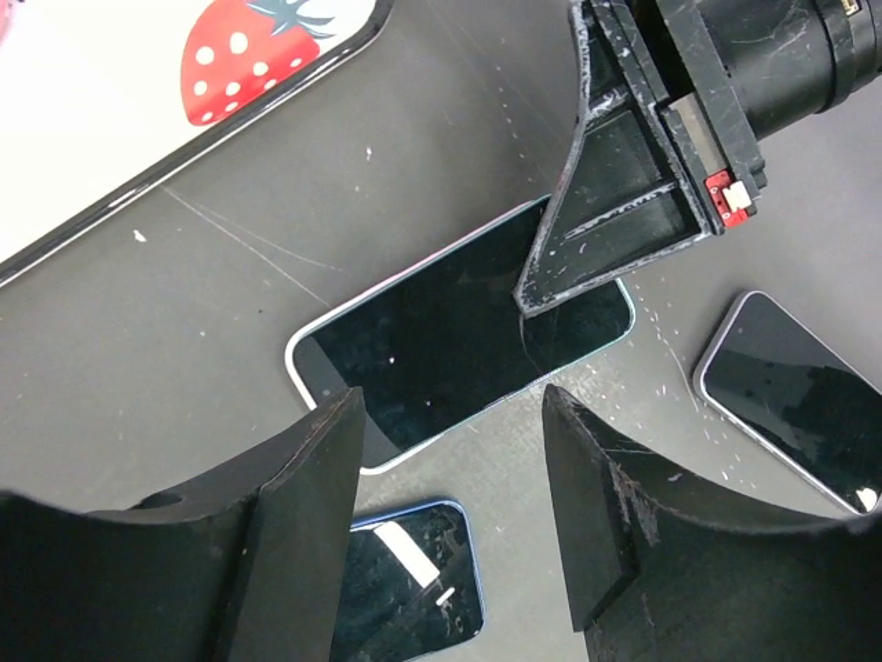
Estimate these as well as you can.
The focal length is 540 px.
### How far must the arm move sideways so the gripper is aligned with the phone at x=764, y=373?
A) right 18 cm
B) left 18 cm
A) right 18 cm

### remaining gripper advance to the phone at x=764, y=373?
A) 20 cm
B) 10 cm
B) 10 cm

